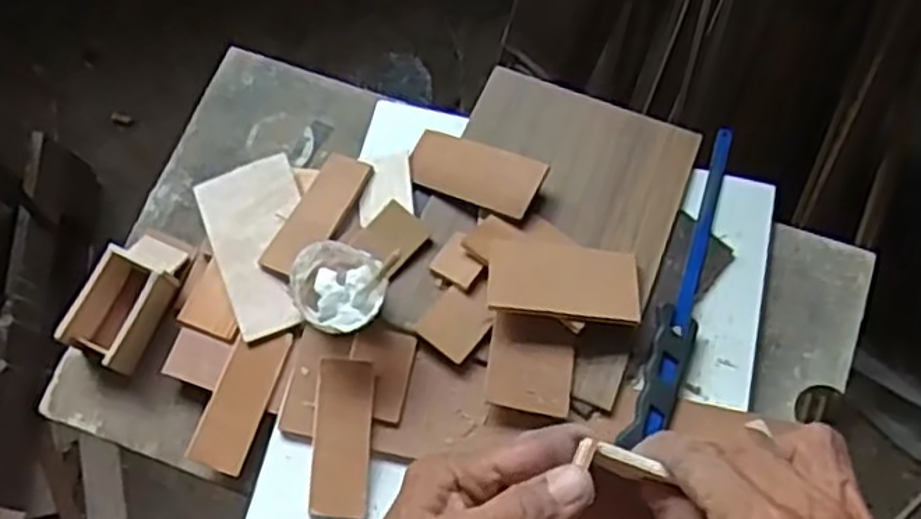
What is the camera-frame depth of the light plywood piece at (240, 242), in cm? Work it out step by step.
Edges: (236, 167), (290, 327)
Real span parallel to the image plane ≈ 13.4 cm
Span in the image = √((290 − 236)² + (327 − 167)²) = 169 px
Focal length ≈ 860 px
Depth = focal length × real span ÷ span in the image = 860 × 13.4 ÷ 169 = 68.2 cm
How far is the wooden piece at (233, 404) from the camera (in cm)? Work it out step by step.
Edges: (287, 332), (228, 476)
Real span parallel to the image plane ≈ 11.7 cm
Span in the image = √((287 − 228)² + (476 − 332)²) = 156 px
Depth = focal length × real span ÷ span in the image = 860 × 11.7 ÷ 156 = 64.5 cm
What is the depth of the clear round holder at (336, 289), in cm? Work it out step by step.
Edges: (288, 286), (387, 286)
Real span parallel to the image plane ≈ 7.2 cm
Span in the image = 387 − 288 = 99 px
Depth = focal length × real span ÷ span in the image = 860 × 7.2 ÷ 99 = 62.5 cm
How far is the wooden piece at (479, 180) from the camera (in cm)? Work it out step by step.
Edges: (413, 149), (535, 193)
Real span parallel to the image plane ≈ 10.5 cm
Span in the image = √((535 − 413)² + (193 − 149)²) = 130 px
Depth = focal length × real span ÷ span in the image = 860 × 10.5 ÷ 130 = 69.5 cm
